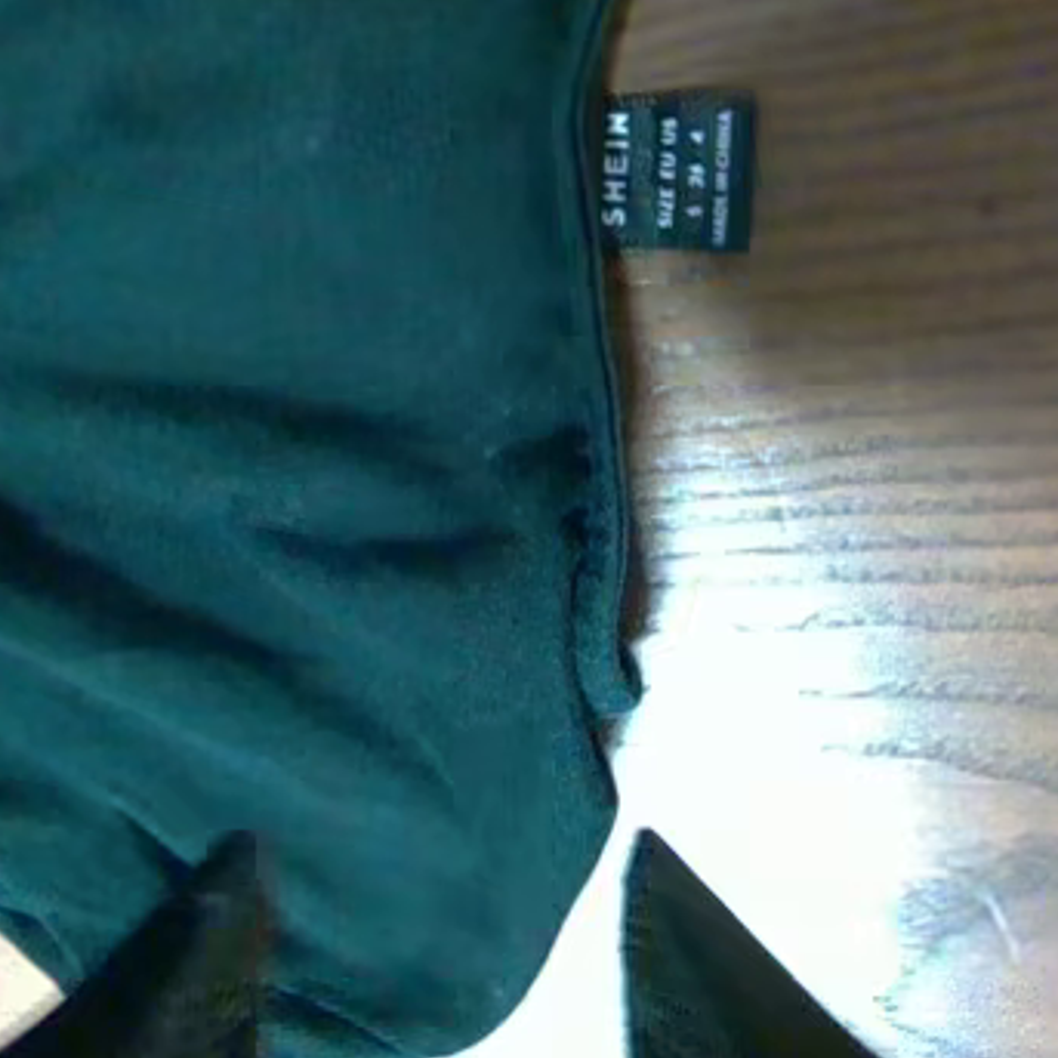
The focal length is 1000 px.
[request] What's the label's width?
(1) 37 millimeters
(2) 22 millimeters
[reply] 2
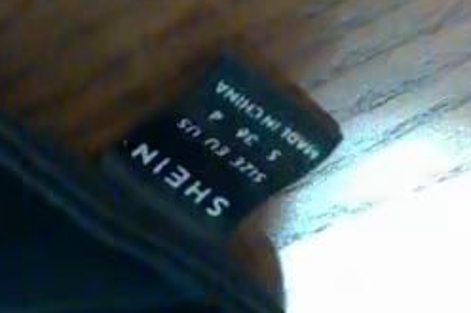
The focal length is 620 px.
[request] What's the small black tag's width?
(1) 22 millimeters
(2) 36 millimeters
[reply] 1
